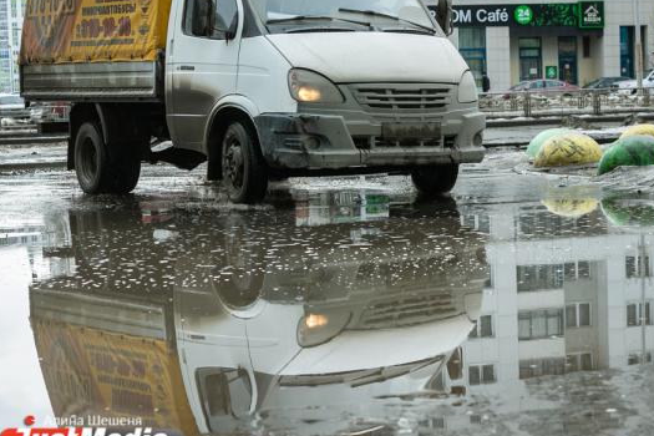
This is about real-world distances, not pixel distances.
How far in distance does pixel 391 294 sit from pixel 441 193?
234 inches

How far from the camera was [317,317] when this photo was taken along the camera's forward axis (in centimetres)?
602

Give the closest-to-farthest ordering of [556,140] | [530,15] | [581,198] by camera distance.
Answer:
[581,198]
[556,140]
[530,15]

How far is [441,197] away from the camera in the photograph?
1203 centimetres

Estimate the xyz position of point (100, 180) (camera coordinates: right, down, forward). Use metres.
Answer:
(-2.27, -0.38, 13.62)

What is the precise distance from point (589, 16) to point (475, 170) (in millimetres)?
56141

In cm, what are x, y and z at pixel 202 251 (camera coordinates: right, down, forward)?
(-77, 21, 847)

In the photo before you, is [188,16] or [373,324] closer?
[373,324]

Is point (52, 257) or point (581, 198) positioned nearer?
point (52, 257)

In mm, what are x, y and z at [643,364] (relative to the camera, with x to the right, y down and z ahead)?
(1128, 522, 4834)

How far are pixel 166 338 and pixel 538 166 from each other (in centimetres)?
1056

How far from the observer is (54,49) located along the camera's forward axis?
14.2 metres

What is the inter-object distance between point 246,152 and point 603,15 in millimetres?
61858

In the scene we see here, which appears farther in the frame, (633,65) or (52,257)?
(633,65)

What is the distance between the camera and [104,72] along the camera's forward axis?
43.1 feet

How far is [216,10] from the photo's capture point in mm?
11596

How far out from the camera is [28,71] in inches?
588

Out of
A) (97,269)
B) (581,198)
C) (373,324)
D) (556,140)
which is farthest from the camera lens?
(556,140)

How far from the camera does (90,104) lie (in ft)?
46.0

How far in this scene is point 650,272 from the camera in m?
6.88

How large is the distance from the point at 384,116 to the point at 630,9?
62.9 meters

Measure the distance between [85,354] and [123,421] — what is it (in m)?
1.21

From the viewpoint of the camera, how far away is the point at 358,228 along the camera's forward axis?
948cm
